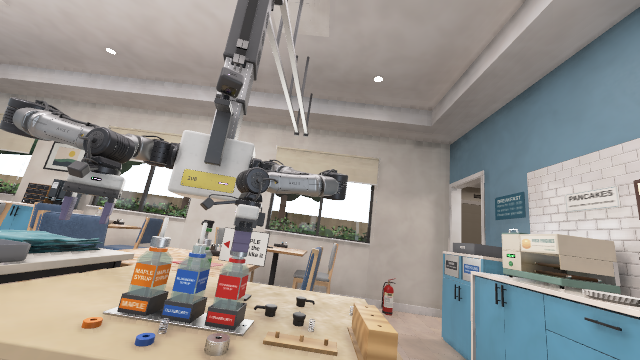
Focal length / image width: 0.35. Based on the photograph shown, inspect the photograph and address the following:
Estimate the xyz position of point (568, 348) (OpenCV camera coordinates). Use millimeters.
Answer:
(1366, 926, 1332)

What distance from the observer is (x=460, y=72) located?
3.02m

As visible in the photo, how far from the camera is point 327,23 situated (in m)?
2.58

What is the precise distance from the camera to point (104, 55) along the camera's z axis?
3.66 m

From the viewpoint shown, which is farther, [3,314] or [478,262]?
[478,262]

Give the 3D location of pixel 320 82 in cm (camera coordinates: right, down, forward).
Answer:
(0.7, -144.9, 360.1)

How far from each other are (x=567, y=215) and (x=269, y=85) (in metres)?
3.88

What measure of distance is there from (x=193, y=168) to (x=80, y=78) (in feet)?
16.80

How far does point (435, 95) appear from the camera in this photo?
353.6 cm

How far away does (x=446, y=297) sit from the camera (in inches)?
112.61

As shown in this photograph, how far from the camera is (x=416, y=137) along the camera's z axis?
4.34 meters

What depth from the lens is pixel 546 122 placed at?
8.016ft

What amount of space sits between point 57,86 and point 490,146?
711.2 cm

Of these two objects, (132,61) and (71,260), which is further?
(132,61)

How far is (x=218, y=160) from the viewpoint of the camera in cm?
100.8

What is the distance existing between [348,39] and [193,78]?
8.746 ft

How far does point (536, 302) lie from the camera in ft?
5.12

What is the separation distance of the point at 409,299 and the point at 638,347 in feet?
10.02

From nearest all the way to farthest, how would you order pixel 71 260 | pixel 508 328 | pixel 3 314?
pixel 3 314 < pixel 71 260 < pixel 508 328

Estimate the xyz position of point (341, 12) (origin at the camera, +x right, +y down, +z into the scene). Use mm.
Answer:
(217, -1687, 2440)

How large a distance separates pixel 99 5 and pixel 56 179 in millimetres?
3054

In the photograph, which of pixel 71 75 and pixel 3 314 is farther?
pixel 71 75

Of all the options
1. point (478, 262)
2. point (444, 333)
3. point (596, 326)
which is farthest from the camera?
point (444, 333)
